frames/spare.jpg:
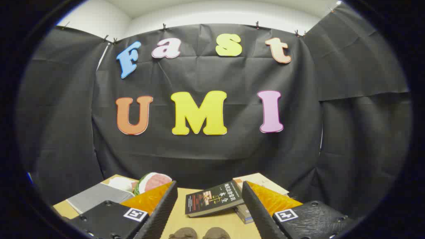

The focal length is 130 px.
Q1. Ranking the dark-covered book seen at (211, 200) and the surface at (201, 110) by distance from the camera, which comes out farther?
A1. surface at (201, 110)

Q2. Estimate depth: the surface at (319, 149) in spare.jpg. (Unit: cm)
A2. 74.8

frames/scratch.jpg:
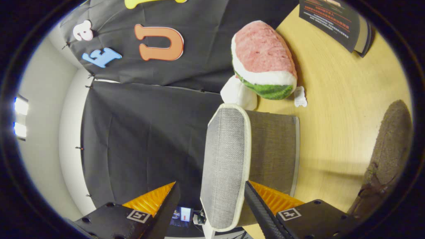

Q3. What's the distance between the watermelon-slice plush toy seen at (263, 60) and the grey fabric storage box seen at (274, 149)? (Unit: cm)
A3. 20.6

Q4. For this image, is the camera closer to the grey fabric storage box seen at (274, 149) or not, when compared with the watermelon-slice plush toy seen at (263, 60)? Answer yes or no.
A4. Yes

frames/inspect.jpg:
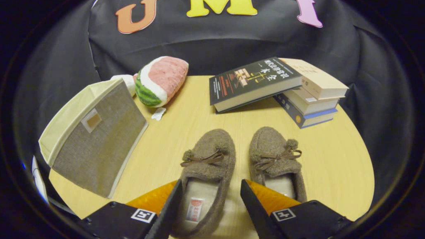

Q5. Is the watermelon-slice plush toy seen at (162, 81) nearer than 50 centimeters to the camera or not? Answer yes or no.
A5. Yes

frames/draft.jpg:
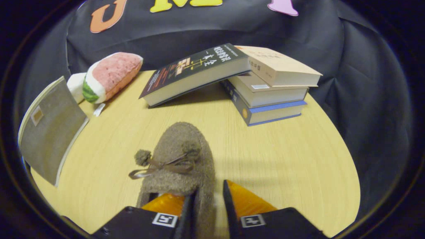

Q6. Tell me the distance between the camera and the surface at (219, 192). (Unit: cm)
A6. 15.4

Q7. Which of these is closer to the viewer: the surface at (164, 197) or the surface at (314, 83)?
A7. surface at (164, 197)

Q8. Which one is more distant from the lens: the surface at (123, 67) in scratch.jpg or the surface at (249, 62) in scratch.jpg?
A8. surface at (123, 67) in scratch.jpg

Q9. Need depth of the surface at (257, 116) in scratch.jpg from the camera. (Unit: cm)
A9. 21.2

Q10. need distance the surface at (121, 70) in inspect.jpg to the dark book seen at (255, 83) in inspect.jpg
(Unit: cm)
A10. 85.4

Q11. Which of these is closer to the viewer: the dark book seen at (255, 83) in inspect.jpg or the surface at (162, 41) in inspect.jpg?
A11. dark book seen at (255, 83) in inspect.jpg

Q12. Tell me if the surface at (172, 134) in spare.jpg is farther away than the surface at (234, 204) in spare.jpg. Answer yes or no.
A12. Yes

